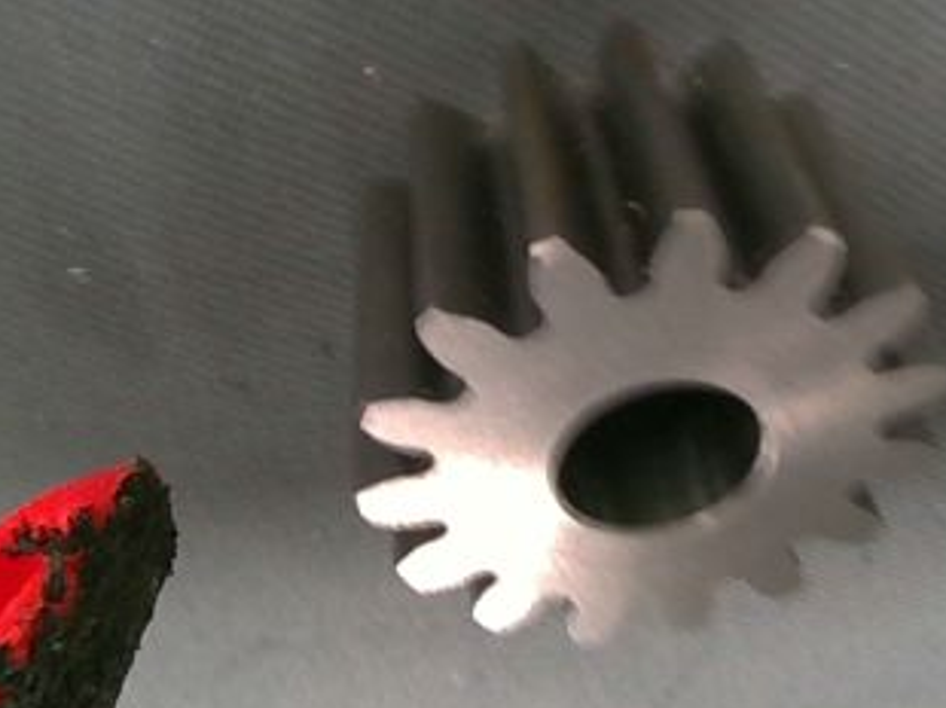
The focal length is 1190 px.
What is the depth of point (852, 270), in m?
0.080
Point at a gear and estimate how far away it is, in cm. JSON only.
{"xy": [654, 389], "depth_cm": 8.0}
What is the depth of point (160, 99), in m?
0.085
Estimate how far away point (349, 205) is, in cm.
9.4
